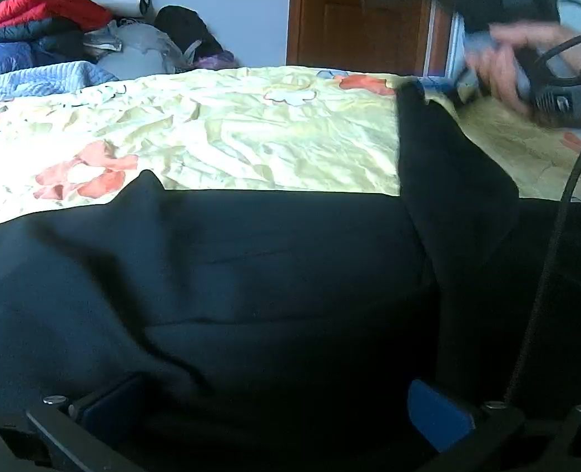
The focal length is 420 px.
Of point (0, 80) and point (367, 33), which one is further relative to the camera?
point (367, 33)

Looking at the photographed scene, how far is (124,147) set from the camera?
35.7 cm

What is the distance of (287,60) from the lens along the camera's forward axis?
2.511 meters

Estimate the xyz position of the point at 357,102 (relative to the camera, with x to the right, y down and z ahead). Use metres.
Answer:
(0.085, -0.171, 0.510)

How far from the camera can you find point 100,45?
171.1cm

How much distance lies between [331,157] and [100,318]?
0.800ft

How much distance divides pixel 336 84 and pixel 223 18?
2.061 metres

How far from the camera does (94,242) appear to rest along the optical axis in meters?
0.199

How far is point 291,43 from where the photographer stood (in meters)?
2.414

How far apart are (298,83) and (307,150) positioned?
10.69 inches

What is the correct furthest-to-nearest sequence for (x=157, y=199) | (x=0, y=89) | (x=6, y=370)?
(x=0, y=89), (x=157, y=199), (x=6, y=370)

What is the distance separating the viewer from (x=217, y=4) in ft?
7.276

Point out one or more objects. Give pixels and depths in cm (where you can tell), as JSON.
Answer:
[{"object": "black cable", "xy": [562, 210]}, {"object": "yellow flowered bedspread", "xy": [204, 131], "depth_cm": 39.2}]

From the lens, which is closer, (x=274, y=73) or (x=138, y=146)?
(x=138, y=146)

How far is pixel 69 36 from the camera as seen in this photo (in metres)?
1.533

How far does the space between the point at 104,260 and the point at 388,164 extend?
0.791ft

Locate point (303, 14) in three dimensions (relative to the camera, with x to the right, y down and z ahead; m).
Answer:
(0.080, -1.359, 2.306)

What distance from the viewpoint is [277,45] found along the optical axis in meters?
2.438
